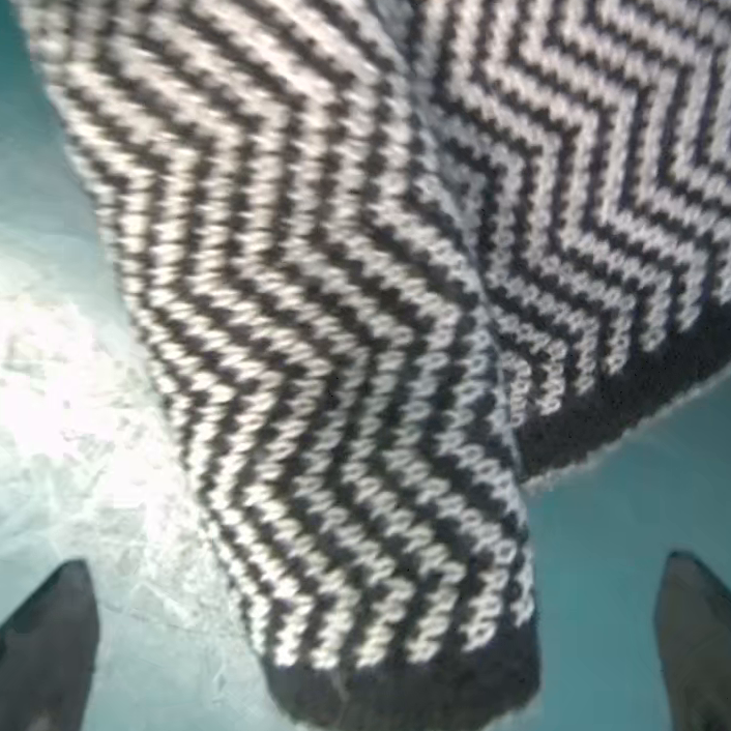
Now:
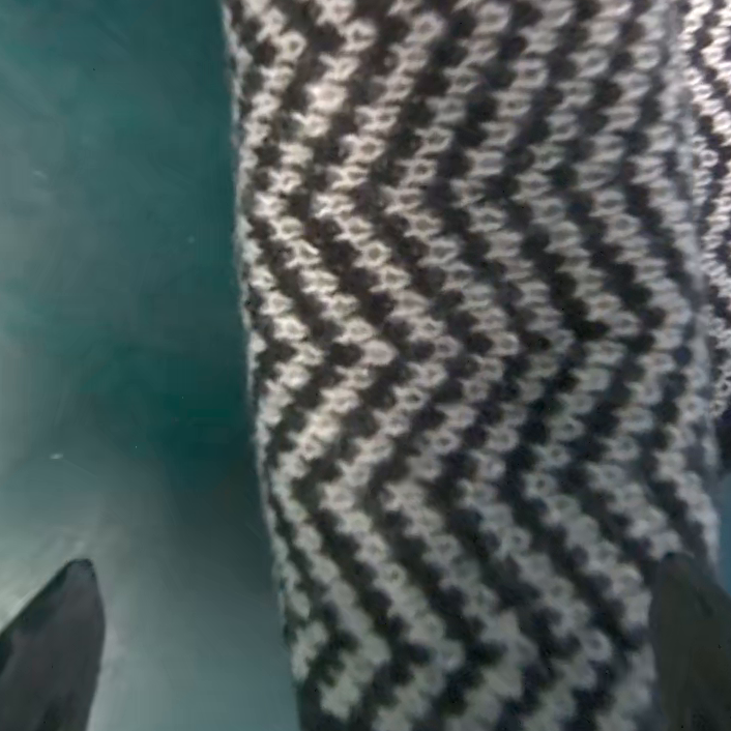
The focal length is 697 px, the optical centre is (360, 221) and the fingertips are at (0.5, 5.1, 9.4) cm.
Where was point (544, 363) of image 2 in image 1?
[353, 376]
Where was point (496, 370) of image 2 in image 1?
[317, 388]
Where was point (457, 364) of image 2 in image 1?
[282, 390]
